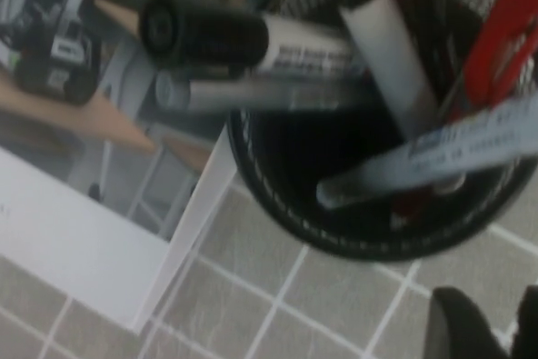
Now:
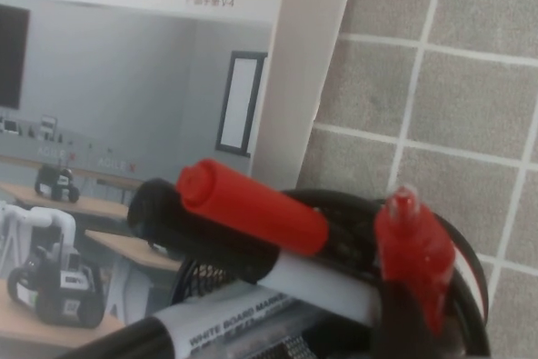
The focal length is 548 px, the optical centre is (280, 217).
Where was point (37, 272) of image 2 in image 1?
[26, 32]
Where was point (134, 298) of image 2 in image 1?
[133, 83]
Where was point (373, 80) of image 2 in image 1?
out of view
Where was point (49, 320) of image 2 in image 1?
[28, 87]
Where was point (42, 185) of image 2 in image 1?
out of view
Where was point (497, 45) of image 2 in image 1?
out of view
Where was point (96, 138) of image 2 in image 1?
out of view
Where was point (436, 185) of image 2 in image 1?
hidden
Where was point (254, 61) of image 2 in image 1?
out of view
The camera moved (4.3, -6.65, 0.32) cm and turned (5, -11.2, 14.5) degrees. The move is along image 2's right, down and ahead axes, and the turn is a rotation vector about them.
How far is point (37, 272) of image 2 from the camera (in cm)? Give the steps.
Same point in image 1: (26, 32)
Lens distortion: small
Corrected for the turn = (26, 32) rotated by (-5, 11.2, -14.5) degrees = (121, 144)
Parallax in y = 144 − 272 = -128 px
Pixels from centre = 144 − 217 = -73 px
Depth = (focal length × move down − pixels from centre × move ahead) ÷ parallax = (548 × (-6.65) − (-73) × 0.32) ÷ (-128) = (-3644.2 − (-23.36)) ÷ (-128) = -3620.84 ÷ (-128) = 28.3 cm
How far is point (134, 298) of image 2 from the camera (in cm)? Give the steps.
Same point in image 1: (133, 83)
Lens distortion: small
Corrected for the turn = (133, 83) rotated by (-5, 11.2, -14.5) degrees = (222, 162)
Parallax in y = 162 − 298 = -136 px
Pixels from centre = 162 − 217 = -55 px
Depth = (focal length × move down − pixels from centre × move ahead) ÷ parallax = (548 × (-6.65) − (-55) × 0.32) ÷ (-136) = (-3644.2 − (-17.6)) ÷ (-136) = -3626.6 ÷ (-136) = 26.7 cm
